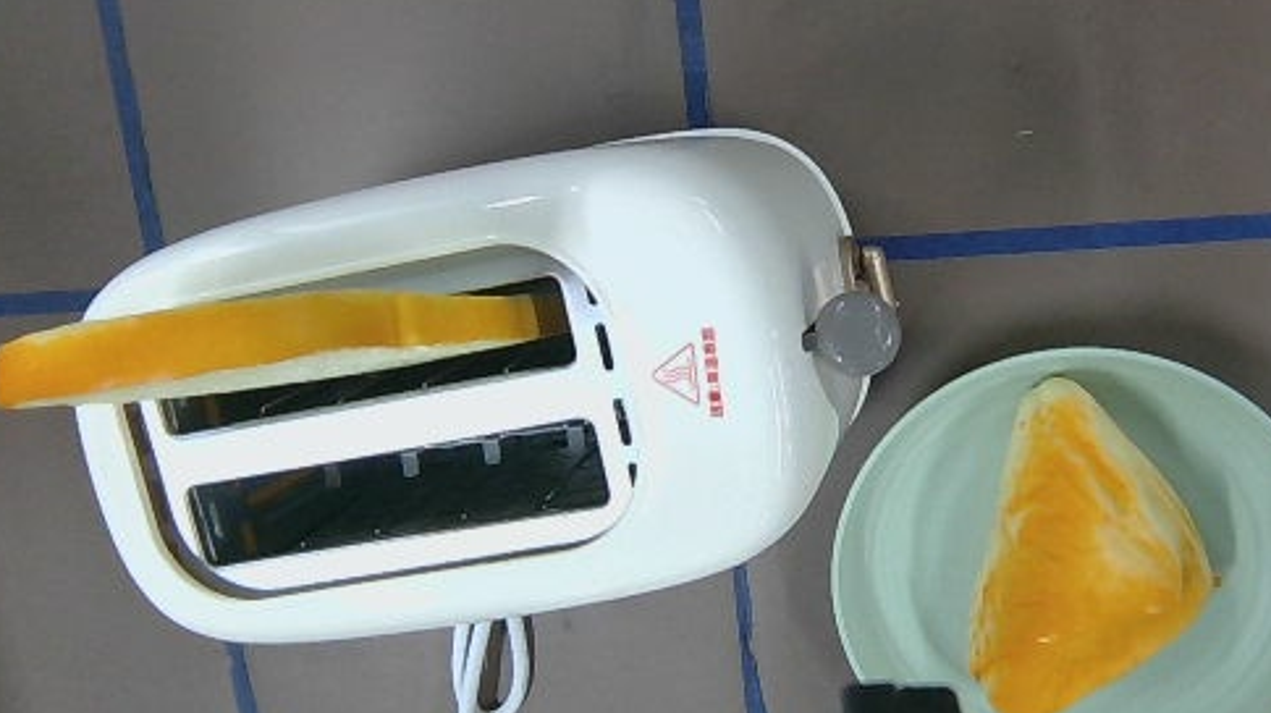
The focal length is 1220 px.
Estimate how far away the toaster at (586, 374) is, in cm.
36.5
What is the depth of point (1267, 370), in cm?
47.8
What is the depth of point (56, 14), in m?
0.51
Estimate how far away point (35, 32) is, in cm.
50.9
